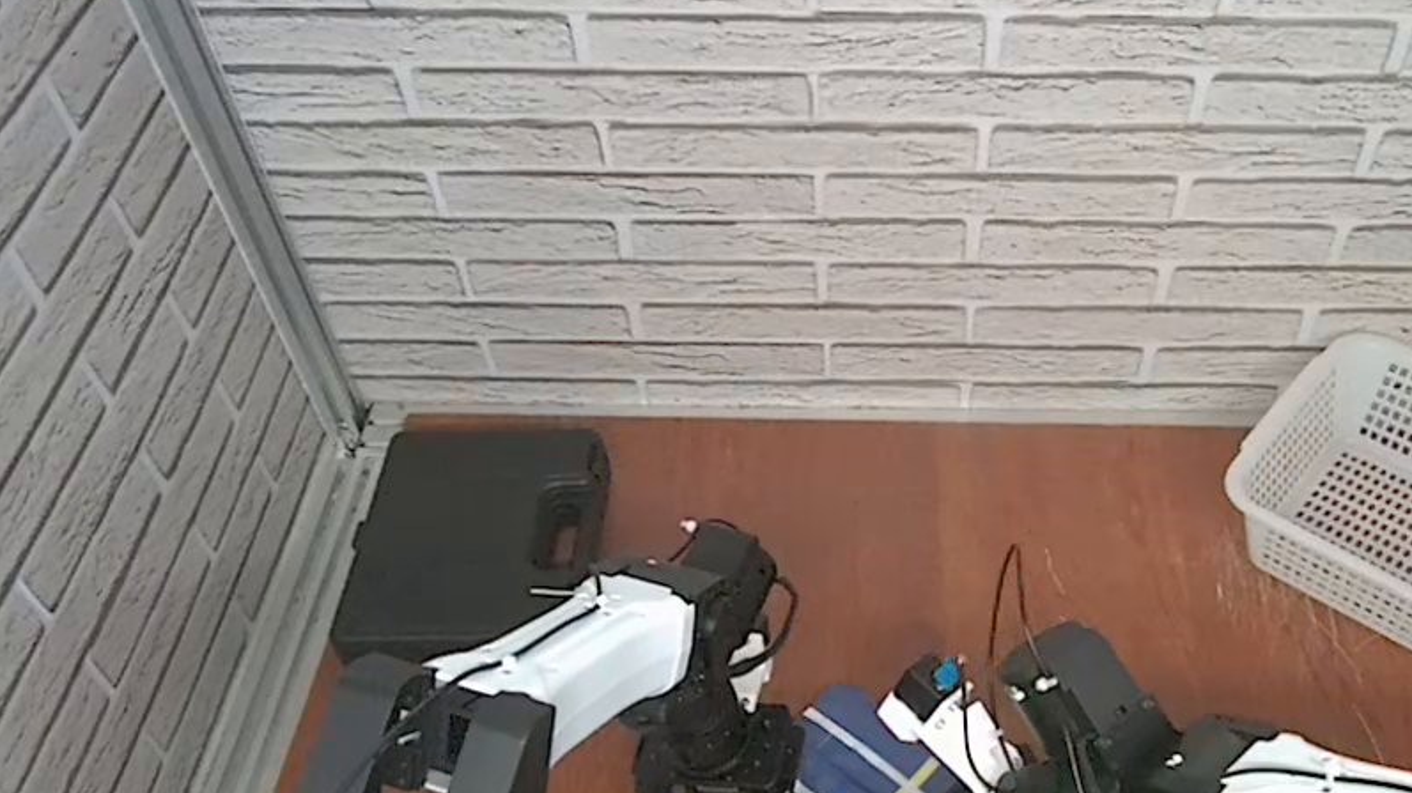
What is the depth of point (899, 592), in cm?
110.3
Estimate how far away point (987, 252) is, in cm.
113.1
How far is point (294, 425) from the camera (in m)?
1.19
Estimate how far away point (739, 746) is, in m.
0.86
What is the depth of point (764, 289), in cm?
115.9
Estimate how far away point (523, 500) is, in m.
1.09
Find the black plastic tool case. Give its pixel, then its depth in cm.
(459, 523), 107.1 cm
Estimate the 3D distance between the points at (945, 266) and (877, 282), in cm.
6.2
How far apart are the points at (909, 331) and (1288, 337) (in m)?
0.36
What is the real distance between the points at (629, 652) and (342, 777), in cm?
16.4
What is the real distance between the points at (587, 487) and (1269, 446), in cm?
58.5
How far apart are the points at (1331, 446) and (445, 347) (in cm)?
83.7
